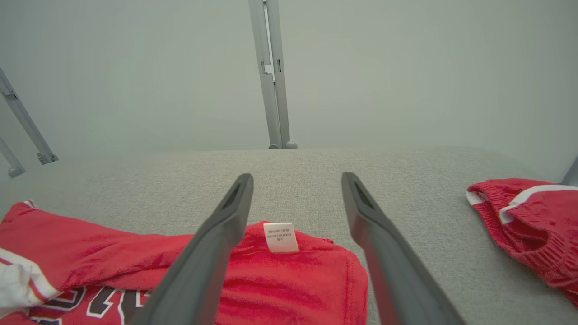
Edge to edge, how wide is the tag located at (x=280, y=237)? 2.7 centimeters
How far from the red garment located at (x=528, y=220) is the tag located at (x=280, y=237)? 22.7 centimeters
